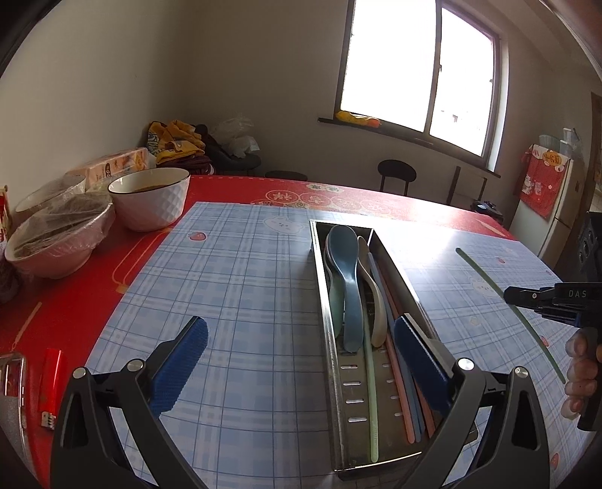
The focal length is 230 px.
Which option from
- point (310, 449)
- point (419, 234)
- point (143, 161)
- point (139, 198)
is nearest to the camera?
point (310, 449)

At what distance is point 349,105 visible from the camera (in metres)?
1.215

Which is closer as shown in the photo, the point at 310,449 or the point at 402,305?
the point at 310,449

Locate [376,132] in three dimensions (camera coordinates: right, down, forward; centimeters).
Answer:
(44.9, -68.8, 117.9)

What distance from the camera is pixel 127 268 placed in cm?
22.9

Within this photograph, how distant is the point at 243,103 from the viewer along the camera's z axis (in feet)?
3.468

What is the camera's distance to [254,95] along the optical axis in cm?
103.9

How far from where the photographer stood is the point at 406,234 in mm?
411

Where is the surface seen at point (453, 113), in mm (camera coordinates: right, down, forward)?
(1156, -1025, 1214)

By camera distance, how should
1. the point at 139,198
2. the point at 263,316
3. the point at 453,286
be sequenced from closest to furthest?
the point at 263,316
the point at 139,198
the point at 453,286

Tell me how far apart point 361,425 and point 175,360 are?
13.2 centimetres

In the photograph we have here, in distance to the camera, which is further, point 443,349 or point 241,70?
point 241,70

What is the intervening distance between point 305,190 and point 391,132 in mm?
999

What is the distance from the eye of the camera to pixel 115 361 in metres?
0.130

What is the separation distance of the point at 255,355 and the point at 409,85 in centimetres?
170.9

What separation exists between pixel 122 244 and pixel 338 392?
0.335 meters

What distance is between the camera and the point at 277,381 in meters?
0.153

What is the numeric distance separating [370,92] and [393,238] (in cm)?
128.0

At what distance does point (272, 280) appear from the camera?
0.836ft

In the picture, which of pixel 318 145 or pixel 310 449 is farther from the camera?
pixel 318 145

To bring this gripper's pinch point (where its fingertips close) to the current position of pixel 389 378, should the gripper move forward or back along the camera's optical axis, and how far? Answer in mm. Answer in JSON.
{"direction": "forward", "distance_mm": 30}

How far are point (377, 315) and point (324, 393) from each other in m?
0.087

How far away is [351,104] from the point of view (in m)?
1.209

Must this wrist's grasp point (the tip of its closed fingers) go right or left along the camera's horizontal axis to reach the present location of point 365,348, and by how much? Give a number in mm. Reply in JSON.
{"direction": "right", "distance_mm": 58}

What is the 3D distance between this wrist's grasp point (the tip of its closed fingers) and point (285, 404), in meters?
0.075

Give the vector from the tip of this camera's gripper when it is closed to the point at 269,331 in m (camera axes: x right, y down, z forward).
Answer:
(-0.025, 0.037, 0.063)

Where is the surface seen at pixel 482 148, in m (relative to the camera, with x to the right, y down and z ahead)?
(1.540, -0.859, 1.346)
